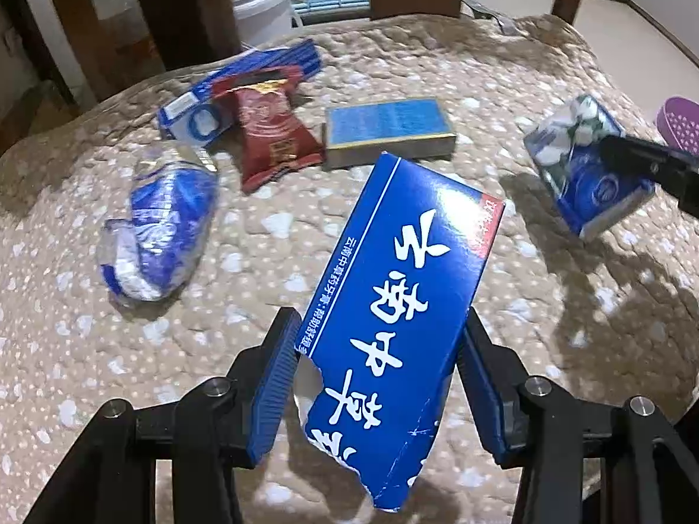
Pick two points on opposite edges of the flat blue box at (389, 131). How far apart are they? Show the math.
True size ≈ 8.6 cm
Edge pixels: (322, 138), (451, 126)
Apparent size = √((451 − 322)² + (138 − 126)²) = 130 px
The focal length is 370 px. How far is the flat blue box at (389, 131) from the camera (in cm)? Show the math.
Depth = focal length × true size ÷ apparent size = 370 × 8.6 ÷ 130 = 24.5 cm
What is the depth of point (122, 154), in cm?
25.1
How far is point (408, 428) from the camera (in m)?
0.091
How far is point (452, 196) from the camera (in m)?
0.114
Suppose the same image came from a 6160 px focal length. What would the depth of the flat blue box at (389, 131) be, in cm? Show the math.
Depth = focal length × true size ÷ apparent size = 6160 × 8.6 ÷ 130 = 407.5 cm
